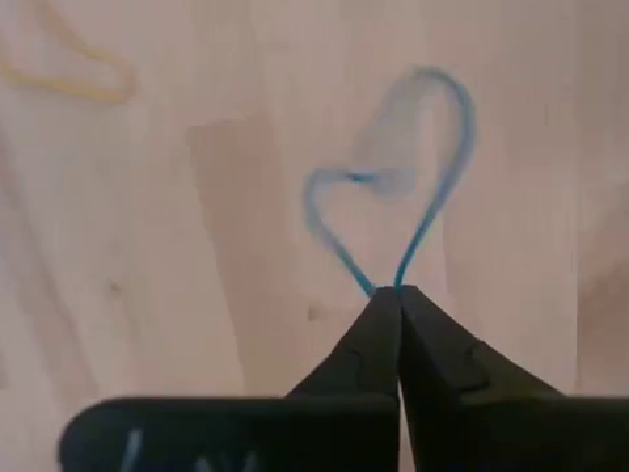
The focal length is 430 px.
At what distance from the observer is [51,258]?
0.839 ft

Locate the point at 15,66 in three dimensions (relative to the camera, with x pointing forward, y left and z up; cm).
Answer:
(22.5, 15.0, 8.5)

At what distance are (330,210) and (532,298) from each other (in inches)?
5.89

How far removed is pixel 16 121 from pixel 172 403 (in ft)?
0.837

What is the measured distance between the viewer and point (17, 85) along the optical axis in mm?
228

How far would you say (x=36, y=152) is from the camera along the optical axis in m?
0.238

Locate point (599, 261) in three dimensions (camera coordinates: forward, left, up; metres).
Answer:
(0.268, -0.190, -0.017)

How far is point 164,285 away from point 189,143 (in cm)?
8.6

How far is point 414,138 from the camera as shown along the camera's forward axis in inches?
9.49

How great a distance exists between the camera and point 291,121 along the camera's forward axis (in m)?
0.236

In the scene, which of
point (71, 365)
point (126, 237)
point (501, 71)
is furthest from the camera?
point (71, 365)

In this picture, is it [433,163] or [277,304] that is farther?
[277,304]

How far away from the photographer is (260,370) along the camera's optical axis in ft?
0.928

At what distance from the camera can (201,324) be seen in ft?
0.890

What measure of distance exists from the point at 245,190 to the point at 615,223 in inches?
9.27

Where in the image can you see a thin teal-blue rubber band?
(395,172)

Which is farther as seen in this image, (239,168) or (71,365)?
(71,365)

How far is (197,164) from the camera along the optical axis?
24.2 cm
